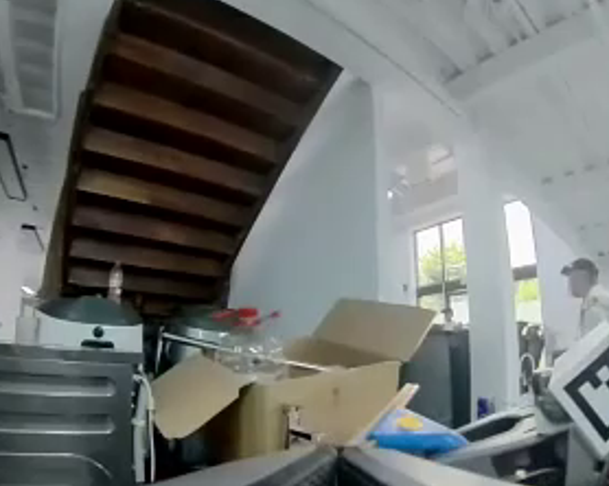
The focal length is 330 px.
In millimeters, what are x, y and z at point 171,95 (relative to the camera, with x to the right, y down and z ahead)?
(-772, -872, 1833)

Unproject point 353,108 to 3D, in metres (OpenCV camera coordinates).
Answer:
(0.291, -0.831, 1.970)

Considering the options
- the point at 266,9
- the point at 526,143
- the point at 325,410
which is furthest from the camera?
the point at 526,143

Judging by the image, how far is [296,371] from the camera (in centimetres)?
116.7

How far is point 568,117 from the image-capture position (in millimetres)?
2141

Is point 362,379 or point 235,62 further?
point 235,62

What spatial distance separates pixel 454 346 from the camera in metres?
1.883

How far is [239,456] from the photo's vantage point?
2.742 feet

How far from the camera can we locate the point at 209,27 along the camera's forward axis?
157.2cm

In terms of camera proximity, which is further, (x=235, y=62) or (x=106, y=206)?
(x=106, y=206)

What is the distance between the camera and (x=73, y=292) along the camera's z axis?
2.353m

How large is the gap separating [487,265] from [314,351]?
1.252 metres

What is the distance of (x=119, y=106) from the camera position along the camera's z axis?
1.685 meters

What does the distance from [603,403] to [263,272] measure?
7.610 feet

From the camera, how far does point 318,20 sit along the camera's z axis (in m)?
1.484

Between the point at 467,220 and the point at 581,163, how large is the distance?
1.830m

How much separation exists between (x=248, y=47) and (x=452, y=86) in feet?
4.331

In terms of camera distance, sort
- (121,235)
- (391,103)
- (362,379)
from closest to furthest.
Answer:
(362,379) < (391,103) < (121,235)

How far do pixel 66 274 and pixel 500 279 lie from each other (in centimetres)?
303.6

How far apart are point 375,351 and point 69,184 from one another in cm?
204.2

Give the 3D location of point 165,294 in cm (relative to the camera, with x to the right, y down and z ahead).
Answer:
(-118.2, 41.5, 267.9)

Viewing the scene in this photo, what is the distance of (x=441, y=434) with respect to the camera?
245 mm

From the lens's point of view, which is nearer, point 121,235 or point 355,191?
point 355,191
